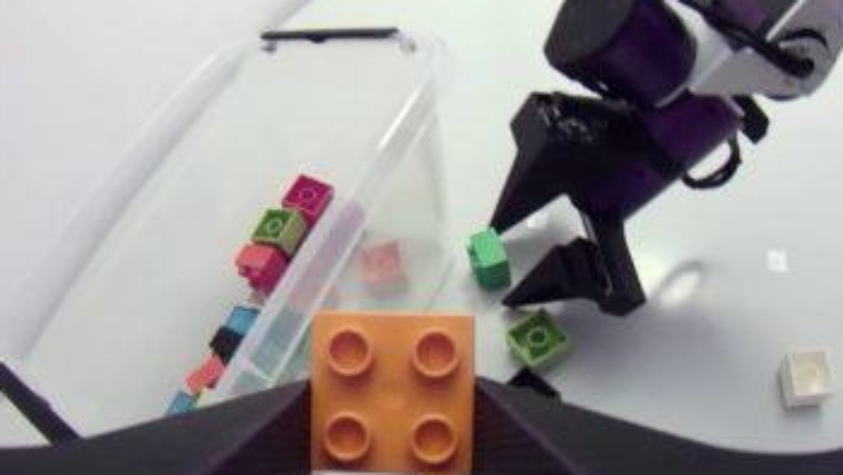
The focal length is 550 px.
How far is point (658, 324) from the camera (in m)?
0.337
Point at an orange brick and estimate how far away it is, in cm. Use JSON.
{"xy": [393, 370], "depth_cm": 10.1}
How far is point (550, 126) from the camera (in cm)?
27.7
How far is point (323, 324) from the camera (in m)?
0.103
